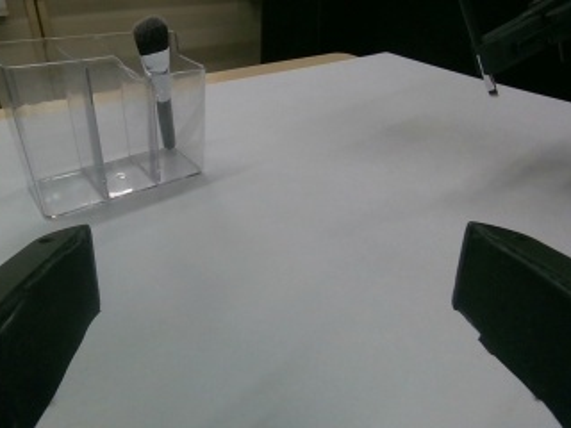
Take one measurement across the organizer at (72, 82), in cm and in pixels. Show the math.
Actual size ≈ 12.8 cm
Opposite edges: (12, 133), (204, 78)
Size in the image = √((204 − 12)² + (133 − 78)²) = 200 px
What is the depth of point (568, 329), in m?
0.064
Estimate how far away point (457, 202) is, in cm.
30.7
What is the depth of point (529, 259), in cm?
7.2
